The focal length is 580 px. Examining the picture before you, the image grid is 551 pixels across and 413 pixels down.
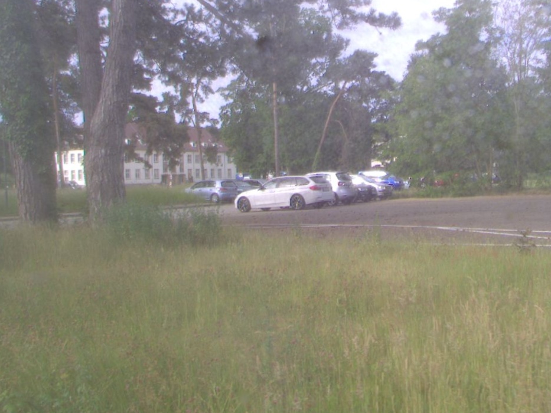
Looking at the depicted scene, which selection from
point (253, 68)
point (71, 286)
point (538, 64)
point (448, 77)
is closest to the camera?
point (71, 286)

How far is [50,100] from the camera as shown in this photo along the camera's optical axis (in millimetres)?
12173

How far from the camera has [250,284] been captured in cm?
612

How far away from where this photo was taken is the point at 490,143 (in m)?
28.7

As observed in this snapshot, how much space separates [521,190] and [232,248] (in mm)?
23753

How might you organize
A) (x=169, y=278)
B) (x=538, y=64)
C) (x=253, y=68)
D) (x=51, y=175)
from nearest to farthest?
(x=169, y=278) < (x=51, y=175) < (x=253, y=68) < (x=538, y=64)

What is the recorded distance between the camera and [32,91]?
11.9 meters

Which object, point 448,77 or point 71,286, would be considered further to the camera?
point 448,77

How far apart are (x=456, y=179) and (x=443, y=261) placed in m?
23.1

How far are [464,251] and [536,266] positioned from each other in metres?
0.94

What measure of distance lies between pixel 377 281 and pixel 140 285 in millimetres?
2551

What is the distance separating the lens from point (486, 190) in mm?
29097

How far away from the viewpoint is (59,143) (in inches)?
490

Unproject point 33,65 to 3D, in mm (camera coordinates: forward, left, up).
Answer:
(11967, 4765, 2710)

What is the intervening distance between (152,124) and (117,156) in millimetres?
27241

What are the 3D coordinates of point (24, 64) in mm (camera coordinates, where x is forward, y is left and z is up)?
(11839, 4884, 2693)

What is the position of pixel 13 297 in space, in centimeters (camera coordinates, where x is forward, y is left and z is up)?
(624, 265, -89)

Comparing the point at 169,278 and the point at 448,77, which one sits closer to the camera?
the point at 169,278

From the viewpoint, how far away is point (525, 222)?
12.9 meters

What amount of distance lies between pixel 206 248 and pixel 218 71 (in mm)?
10297

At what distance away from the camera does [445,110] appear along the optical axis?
93.8 feet

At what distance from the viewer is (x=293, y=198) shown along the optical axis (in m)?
24.3

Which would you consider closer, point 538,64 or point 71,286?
point 71,286
